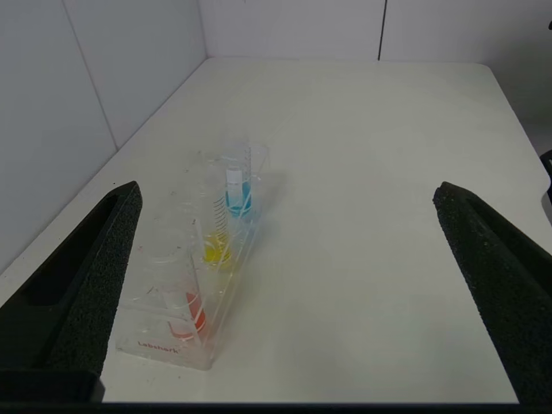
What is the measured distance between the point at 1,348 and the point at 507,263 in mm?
105

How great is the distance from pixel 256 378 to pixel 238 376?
0.015 metres

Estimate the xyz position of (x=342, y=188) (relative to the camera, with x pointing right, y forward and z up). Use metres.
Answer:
(0.085, 0.481, 0.023)

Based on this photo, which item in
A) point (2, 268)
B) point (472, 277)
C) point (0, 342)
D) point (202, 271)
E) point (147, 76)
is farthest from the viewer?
point (147, 76)

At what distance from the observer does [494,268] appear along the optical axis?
92 mm

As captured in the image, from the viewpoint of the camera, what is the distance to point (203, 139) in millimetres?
587

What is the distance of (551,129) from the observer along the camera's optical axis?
814 mm

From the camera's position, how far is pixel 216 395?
11.59 inches

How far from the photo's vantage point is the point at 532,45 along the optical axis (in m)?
0.718

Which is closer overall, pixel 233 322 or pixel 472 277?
pixel 472 277

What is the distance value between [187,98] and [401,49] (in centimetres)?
44.6

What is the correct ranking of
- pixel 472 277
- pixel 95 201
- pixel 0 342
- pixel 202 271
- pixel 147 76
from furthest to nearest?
pixel 147 76 → pixel 95 201 → pixel 202 271 → pixel 472 277 → pixel 0 342

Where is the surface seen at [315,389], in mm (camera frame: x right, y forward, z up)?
(31, 295, -145)

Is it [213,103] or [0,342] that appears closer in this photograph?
[0,342]

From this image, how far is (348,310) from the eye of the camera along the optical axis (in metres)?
0.348

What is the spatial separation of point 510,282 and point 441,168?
45.5cm

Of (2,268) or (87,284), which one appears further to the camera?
(2,268)

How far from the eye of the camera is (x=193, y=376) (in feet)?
1.004

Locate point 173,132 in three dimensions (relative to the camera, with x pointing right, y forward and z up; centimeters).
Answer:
(-17.1, 60.7, 12.4)

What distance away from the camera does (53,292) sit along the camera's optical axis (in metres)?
0.074

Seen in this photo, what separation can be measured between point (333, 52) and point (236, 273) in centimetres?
59.3

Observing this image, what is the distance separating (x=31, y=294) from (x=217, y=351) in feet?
0.891

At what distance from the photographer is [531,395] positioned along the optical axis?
0.261 feet
